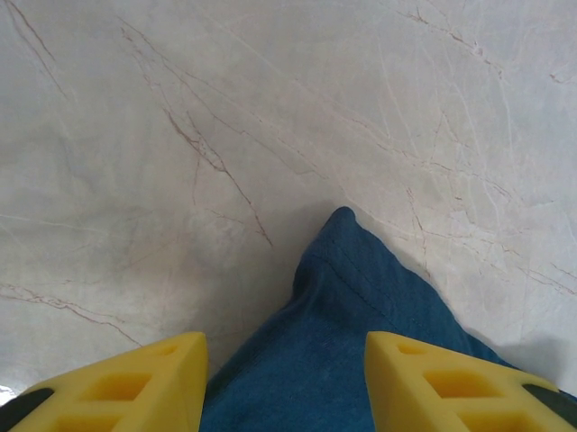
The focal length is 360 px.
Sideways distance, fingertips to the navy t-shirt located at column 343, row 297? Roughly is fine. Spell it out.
right by two centimetres

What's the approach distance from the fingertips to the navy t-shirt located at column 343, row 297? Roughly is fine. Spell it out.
two centimetres

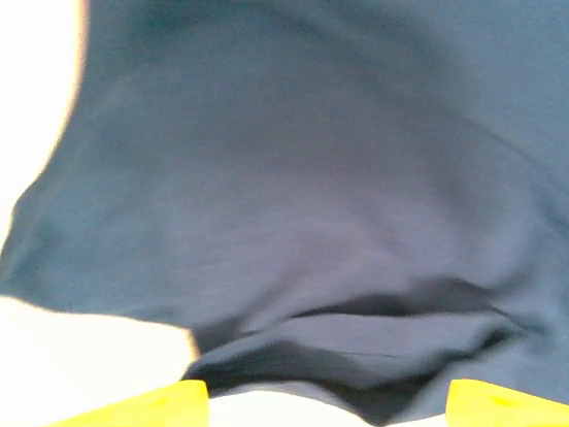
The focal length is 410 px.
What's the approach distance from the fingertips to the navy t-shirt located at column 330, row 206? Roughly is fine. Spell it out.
ten centimetres

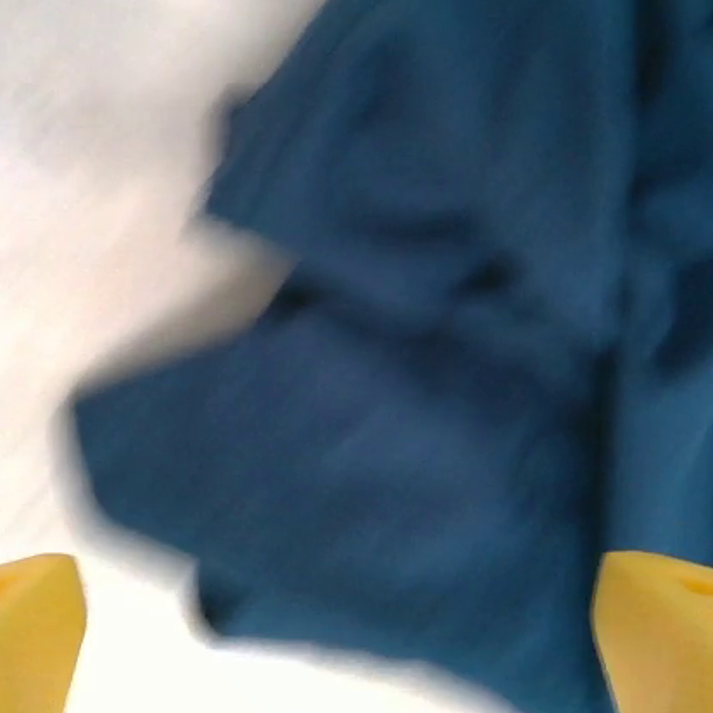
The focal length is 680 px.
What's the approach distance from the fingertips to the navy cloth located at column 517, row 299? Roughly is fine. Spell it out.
nine centimetres

